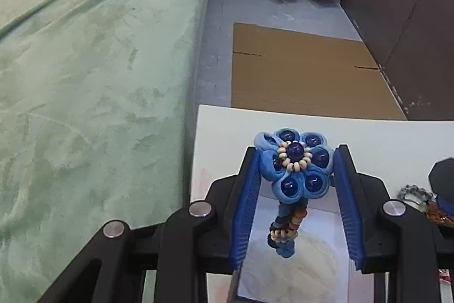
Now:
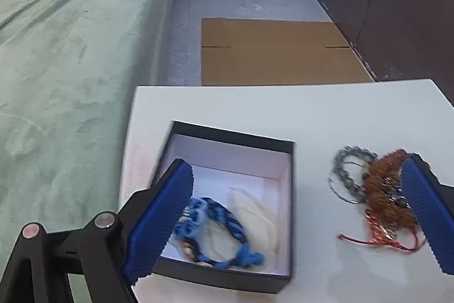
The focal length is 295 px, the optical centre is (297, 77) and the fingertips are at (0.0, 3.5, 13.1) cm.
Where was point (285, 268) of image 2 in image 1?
out of view
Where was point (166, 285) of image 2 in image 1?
out of view
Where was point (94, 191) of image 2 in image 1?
[156, 218]
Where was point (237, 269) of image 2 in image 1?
out of view
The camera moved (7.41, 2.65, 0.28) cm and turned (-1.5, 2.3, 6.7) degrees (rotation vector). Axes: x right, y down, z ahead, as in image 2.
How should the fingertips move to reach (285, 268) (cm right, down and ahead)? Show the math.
Same point in image 1: out of view, so can't triangulate
Estimated depth ≈ 16.7 cm
Right of the camera ≈ -0.8 cm
Down from the camera ≈ 12.7 cm
Offset = (right, down, depth) − fingertips = (-0.8, 12.7, 16.7) − (0.0, 3.5, 13.1) = (-0.8, 9.2, 3.6) cm
If I closed now, would that point be between the fingertips? no
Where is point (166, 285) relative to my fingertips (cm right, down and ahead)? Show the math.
Same point in image 1: out of view, so can't triangulate
Estimated depth ≈ 16.9 cm
Right of the camera ≈ -10.1 cm
Down from the camera ≈ 16.1 cm
Offset = (right, down, depth) − fingertips = (-10.1, 16.1, 16.9) − (0.0, 3.5, 13.1) = (-10.1, 12.6, 3.8) cm
If I closed now, would that point be between the fingertips? no
